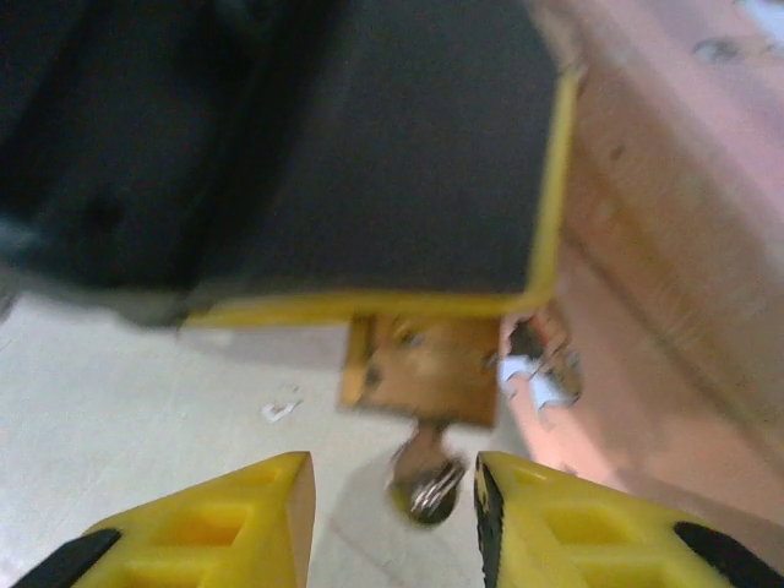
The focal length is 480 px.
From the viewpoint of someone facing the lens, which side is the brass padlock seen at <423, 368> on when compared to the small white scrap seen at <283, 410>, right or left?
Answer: left
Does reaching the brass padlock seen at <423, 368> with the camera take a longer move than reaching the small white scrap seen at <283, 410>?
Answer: no
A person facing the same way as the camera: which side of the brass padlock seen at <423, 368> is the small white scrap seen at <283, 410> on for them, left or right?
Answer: left
